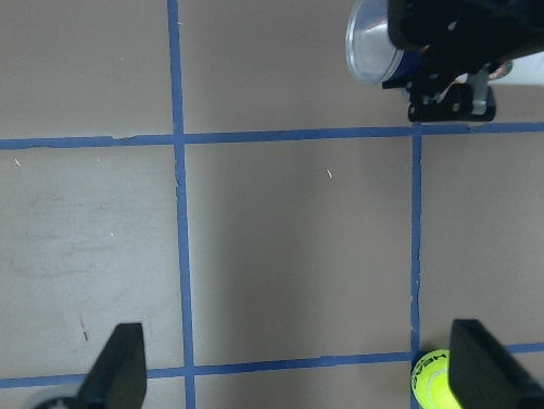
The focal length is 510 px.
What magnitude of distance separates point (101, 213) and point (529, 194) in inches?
17.19

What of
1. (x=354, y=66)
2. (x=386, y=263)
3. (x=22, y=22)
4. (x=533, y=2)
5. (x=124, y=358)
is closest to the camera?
(x=124, y=358)

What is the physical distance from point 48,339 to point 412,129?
0.419 m

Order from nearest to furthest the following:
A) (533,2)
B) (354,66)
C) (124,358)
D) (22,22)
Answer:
1. (124,358)
2. (533,2)
3. (354,66)
4. (22,22)

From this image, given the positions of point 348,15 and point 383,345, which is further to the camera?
point 383,345

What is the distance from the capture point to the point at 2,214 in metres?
0.481

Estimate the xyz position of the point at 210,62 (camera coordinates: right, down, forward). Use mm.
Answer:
(-59, -135, 485)

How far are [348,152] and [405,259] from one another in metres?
0.126

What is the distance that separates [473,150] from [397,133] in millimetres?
82

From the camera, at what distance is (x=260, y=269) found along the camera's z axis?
1.686ft

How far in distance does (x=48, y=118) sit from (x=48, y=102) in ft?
0.046

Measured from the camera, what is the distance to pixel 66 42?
1.538 ft

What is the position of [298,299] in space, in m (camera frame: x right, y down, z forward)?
(0.027, 0.098, 0.522)

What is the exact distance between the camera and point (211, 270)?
508 mm

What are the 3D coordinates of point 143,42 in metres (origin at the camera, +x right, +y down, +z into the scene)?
(-0.120, -0.152, 0.476)

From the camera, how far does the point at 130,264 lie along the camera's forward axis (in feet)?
1.638

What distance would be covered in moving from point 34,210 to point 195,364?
0.222 meters

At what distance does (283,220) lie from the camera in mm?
510

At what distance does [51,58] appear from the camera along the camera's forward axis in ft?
1.538

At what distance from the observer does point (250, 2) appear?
482 mm

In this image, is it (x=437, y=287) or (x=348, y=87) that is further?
(x=437, y=287)

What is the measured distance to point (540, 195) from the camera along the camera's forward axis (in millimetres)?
537

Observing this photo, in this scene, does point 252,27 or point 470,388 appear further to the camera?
point 252,27
